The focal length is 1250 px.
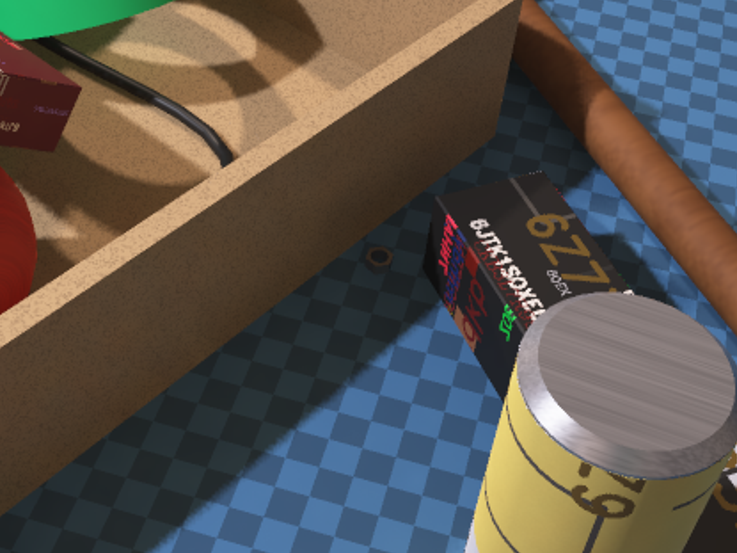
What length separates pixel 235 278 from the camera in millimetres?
432

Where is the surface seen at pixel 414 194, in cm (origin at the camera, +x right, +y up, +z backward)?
(1.9, 3.4, -51.0)

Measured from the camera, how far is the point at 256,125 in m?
0.529

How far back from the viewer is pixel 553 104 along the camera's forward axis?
54.3cm

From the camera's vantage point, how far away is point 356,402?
1.443 ft

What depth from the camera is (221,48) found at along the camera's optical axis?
56.3 cm

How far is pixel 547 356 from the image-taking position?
28.7cm

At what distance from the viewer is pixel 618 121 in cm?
51.6

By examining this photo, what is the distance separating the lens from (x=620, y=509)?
28.2cm

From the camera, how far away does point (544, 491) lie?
0.952 feet
